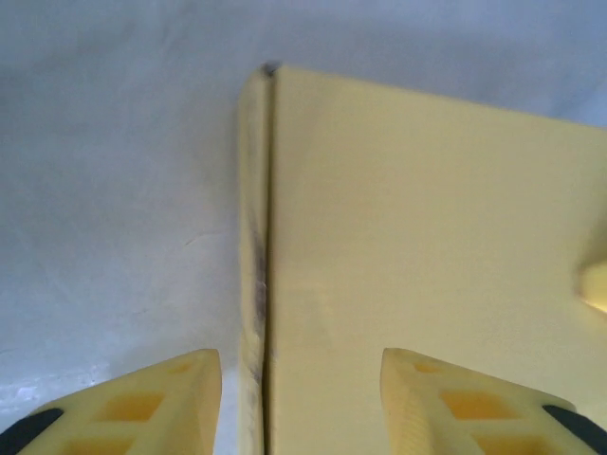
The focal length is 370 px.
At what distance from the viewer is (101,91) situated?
10.7 cm

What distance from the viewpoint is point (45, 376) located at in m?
0.115

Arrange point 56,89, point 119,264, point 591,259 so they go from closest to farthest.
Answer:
point 56,89, point 119,264, point 591,259

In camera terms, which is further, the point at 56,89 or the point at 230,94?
the point at 230,94

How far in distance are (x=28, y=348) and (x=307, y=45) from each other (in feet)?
0.463

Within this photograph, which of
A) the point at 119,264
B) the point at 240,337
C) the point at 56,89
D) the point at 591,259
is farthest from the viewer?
the point at 591,259

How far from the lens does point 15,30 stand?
0.306 ft

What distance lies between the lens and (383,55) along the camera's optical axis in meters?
0.171

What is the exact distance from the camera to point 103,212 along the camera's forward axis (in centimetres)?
11.5

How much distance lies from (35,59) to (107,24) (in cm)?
2.2

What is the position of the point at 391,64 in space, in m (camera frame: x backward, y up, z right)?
(-0.175, 0.077, 0.044)

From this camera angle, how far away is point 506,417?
64 mm

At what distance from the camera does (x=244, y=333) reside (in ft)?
0.507

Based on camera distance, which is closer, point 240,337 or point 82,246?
point 82,246

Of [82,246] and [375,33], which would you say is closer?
[82,246]

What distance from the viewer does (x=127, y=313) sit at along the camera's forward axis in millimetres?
126

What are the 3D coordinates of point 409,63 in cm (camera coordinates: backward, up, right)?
(-18.2, 8.1, 5.5)

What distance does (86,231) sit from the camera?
113 millimetres

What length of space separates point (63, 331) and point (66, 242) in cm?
2.9

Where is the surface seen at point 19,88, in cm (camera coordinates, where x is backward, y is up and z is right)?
(-9.6, 3.7, -7.3)

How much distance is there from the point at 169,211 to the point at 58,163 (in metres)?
0.035

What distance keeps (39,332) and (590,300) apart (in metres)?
0.227

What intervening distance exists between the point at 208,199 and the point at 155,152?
2.5cm
